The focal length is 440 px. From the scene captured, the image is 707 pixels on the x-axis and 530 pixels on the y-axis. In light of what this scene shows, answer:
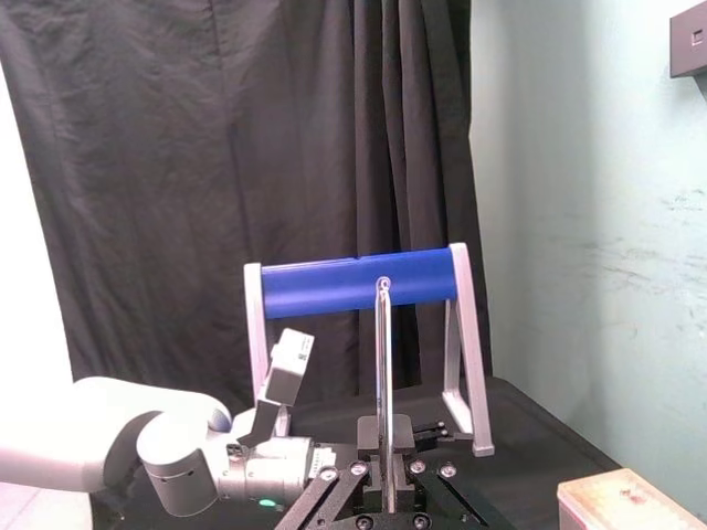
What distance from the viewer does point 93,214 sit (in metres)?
1.34

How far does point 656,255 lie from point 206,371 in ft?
4.01

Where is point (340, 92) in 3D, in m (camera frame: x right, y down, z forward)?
(-0.045, -0.475, 1.143)

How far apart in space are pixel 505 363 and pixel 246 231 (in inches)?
35.78

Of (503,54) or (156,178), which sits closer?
(503,54)

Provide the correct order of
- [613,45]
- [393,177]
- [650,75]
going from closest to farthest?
[650,75], [613,45], [393,177]

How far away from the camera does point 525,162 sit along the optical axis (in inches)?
44.09

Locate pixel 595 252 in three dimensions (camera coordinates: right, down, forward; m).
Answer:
(0.500, -0.042, 0.909)

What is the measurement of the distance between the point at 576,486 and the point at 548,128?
83.2 centimetres

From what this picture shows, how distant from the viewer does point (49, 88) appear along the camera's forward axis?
1.30m

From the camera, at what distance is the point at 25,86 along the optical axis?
1293 millimetres

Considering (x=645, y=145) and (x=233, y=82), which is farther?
(x=233, y=82)

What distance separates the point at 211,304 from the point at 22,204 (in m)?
0.66

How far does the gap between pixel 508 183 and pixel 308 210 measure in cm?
56.6

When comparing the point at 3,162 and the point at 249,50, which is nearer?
the point at 249,50

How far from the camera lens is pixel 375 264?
58.4cm

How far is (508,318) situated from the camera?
52.22 inches

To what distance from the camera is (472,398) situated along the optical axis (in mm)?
577

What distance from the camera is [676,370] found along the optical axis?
0.75 m

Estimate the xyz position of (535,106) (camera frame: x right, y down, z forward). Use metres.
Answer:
(0.429, -0.401, 1.045)

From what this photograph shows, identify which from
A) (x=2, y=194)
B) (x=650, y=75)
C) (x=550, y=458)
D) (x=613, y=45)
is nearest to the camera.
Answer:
(x=550, y=458)

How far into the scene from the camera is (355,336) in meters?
1.19

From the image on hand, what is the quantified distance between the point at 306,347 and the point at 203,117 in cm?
112.5
